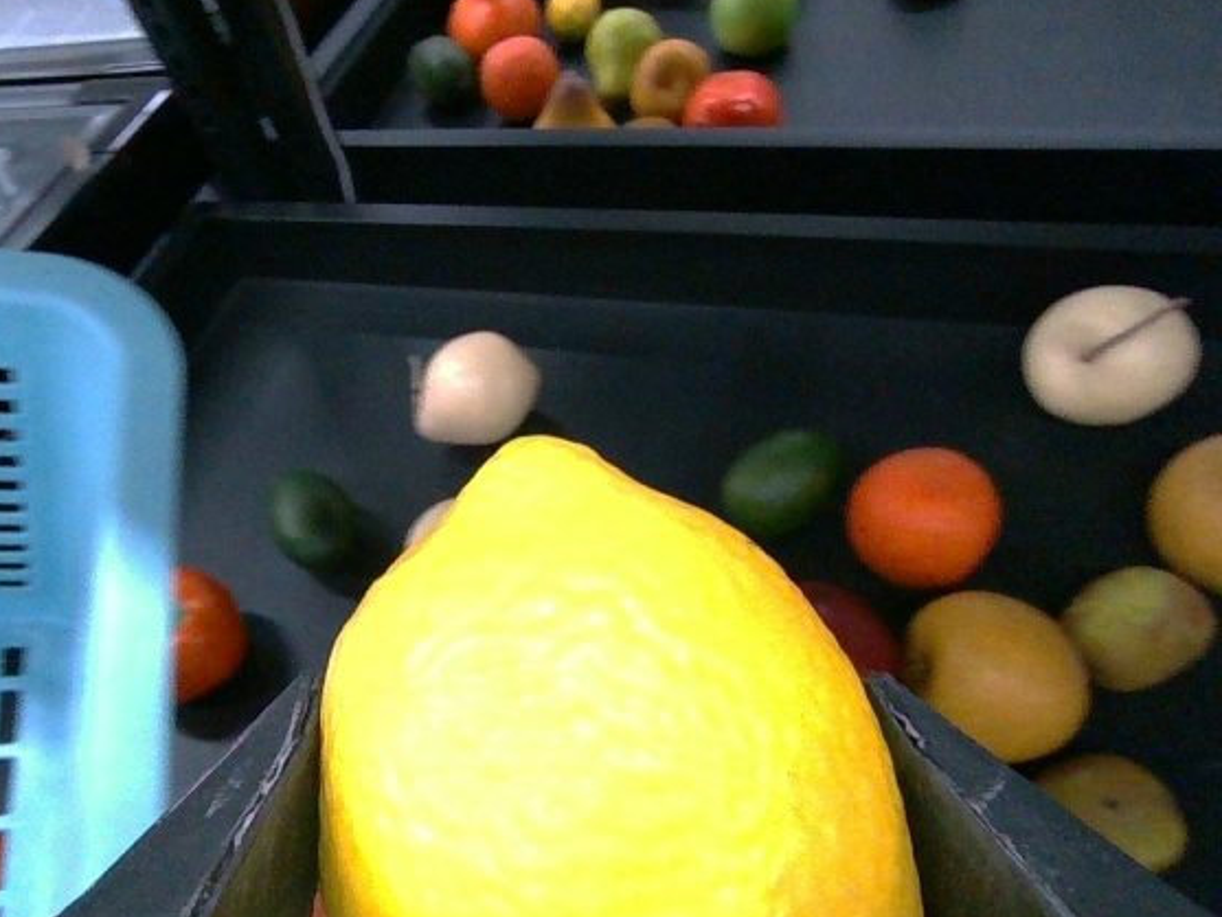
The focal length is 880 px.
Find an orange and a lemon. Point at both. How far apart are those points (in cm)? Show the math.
Orange: pixel (926, 507), depth ≈ 49.1 cm
Lemon: pixel (611, 799), depth ≈ 7.1 cm
Offset in the image plane ≈ 22.4 cm
Depth offset = 49.1 - 7.1 = 42.0 cm
Distance = √(offset in the image plane² + depth offset²) = √(22.4² + 42.0²) = 47.6 cm
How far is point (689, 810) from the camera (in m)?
0.07
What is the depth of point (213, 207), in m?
0.82
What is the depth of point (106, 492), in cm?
22.1
